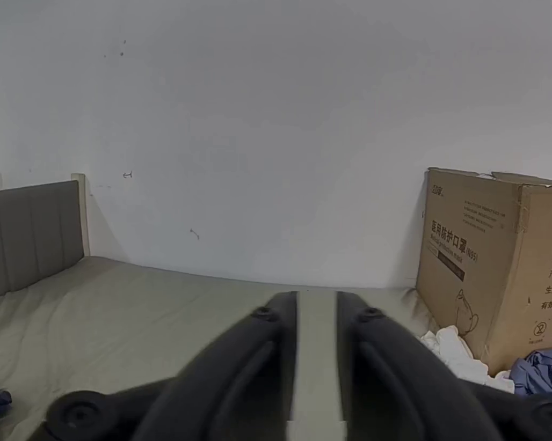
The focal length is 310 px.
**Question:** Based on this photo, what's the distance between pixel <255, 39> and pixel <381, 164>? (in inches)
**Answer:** 28 inches

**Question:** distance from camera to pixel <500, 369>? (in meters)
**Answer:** 0.57 meters

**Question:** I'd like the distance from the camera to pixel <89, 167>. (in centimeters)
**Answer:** 128 centimeters

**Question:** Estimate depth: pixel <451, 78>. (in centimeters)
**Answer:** 98 centimeters

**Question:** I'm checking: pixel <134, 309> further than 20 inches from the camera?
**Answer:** yep

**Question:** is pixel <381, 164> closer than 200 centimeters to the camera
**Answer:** yep

